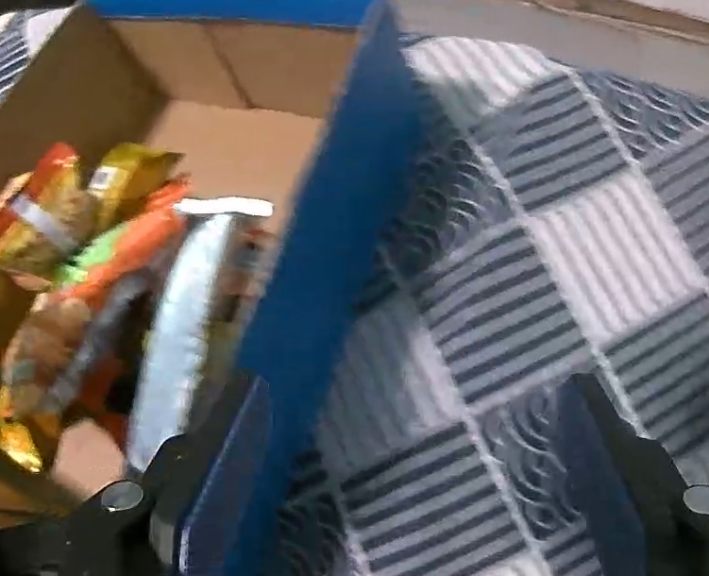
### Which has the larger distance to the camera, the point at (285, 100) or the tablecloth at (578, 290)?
The point at (285, 100)

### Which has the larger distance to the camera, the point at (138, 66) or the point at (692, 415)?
The point at (138, 66)

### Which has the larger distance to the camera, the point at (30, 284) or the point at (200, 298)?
The point at (30, 284)

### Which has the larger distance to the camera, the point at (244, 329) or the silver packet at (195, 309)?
The silver packet at (195, 309)

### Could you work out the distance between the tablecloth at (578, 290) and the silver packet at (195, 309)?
Roughly 18.1 cm

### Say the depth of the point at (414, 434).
Roughly 26.4 cm

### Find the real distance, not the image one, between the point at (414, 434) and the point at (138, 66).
Roughly 31.2 cm

